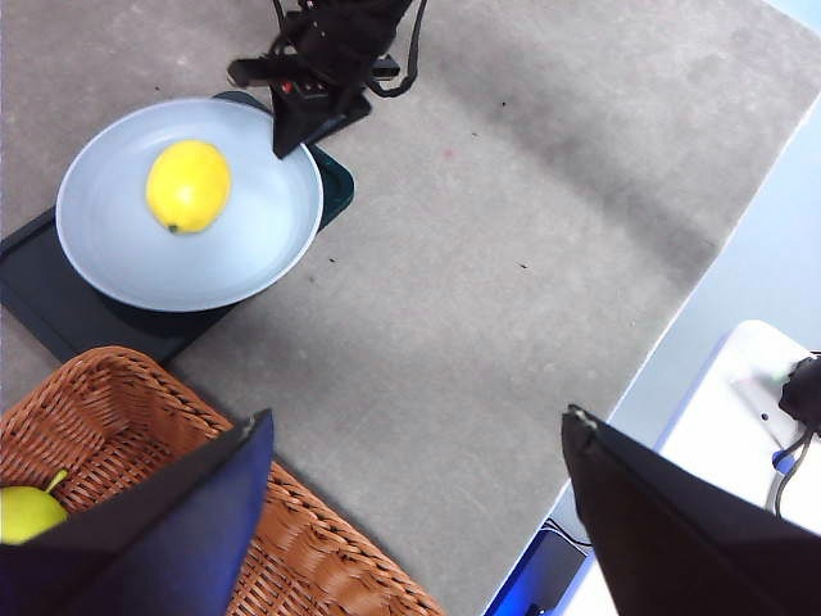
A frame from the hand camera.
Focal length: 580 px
how far up or down should you move the gripper, in its own frame, to line up on the lemon at pixel (189, 176)? Roughly is fine.
Answer:
11 mm up.
How far left or right should I steer the arm to line up with the black tray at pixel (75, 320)? Roughly is fine.
Answer:
258 mm left.
The brown wicker basket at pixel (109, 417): still ahead of the fingertips after they advance 100 mm in the direction they face? (Y/N)
Answer:
Y.
What is the lateral distance, with direction, from the gripper tips to the lemon at pixel (189, 176)? Roughly is fine.
Answer:
173 mm left.
How far must the end effector move forward until its tips are level with the light blue plate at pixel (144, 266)? Roughly is fine.
Answer:
Approximately 326 mm.
